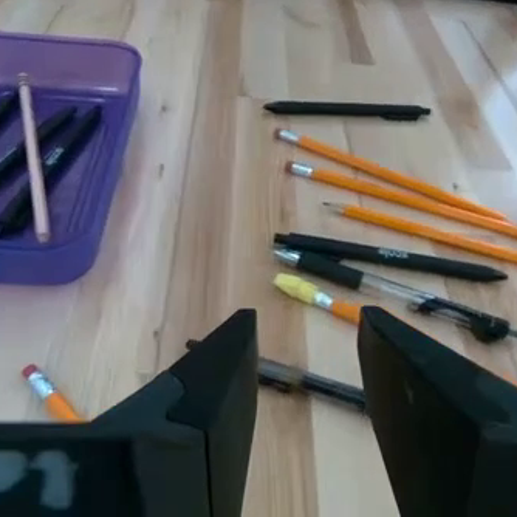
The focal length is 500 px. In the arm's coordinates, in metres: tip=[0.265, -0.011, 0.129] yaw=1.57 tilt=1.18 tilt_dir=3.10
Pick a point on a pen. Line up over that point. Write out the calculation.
Pen: pixel (304, 378)
Going straight down, the gripper lands: below the picture
Gap right in the picture ≈ 0.021 m
Gap up in the picture ≈ 0.066 m
Picture right, in the arm's axes = (cos(yaw), sin(yaw)) = (cos(1.57), sin(1.57)) = (0.001, 1.000)
Picture up, in the arm's axes = (-sin(yaw), cos(yaw)) = (-1.000, 0.001)
Move = gap right × picture right + gap up × picture up = 0.021 × (0.001, 1.000) + 0.066 × (-1.000, 0.001) = (-0.066, 0.021) m
Goal = tip + move = (0.265, -0.011) + (-0.066, 0.021) = (0.199, 0.010) m
Distance to move = √((-0.066)² + 0.021²) = 0.069 m
Already lined up (within 0.02 m)? 0.069 ≥ 0.02, so no
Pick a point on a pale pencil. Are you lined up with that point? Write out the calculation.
Pale pencil: pixel (33, 155)
Going straight down, the gripper lands: below the picture
Gap right in the picture ≈ -0.150 m
Gap up in the picture ≈ 0.205 m
Picture right, in the arm's axes = (cos(yaw), sin(yaw)) = (cos(1.57), sin(1.57)) = (0.001, 1.000)
Picture up, in the arm's axes = (-sin(yaw), cos(yaw)) = (-1.000, 0.001)
Move = gap right × picture right + gap up × picture up = -0.150 × (0.001, 1.000) + 0.205 × (-1.000, 0.001) = (-0.205, -0.150) m
Goal = tip + move = (0.265, -0.011) + (-0.205, -0.150) = (0.060, -0.161) m
Distance to move = √((-0.205)² + (-0.150)²) = 0.254 m
Lined up (within 0.02 m)? 0.254 ≥ 0.02, so no
